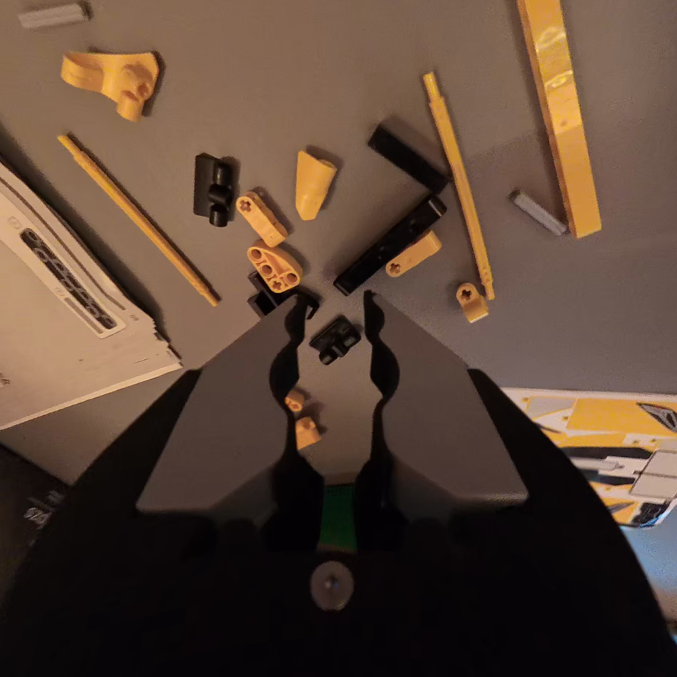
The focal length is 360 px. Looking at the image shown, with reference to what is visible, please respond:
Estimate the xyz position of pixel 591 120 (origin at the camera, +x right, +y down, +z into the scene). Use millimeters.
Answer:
(82, -71, 116)

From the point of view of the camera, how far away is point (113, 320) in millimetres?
187

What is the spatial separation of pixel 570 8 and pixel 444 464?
0.429 ft

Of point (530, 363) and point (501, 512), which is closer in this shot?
point (501, 512)

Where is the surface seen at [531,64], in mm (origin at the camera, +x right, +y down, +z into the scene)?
(59, -83, 108)

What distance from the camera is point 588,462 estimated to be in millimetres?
211

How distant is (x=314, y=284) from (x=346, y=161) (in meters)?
0.054

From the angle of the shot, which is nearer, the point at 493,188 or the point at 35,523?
the point at 493,188

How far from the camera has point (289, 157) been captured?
13.6 centimetres

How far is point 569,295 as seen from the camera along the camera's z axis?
0.153m

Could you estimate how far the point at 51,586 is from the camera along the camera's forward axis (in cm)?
5.4

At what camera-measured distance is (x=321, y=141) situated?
0.131 meters

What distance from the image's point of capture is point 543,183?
129 mm

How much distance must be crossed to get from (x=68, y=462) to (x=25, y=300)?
16.5 cm

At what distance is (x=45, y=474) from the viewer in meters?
0.306

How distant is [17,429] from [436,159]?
0.339 metres

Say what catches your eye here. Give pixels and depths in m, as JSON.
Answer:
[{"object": "small black connector", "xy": [335, 339], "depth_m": 0.180}, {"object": "white paper instruction booklet", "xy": [0, 297], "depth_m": 0.194}, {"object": "yellow-and-black sticker sheet", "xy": [630, 447], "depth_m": 0.199}, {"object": "smooth matt grey tabletop", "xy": [329, 15], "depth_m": 0.110}, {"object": "long flat yellow plastic beam", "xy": [555, 85], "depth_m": 0.106}]
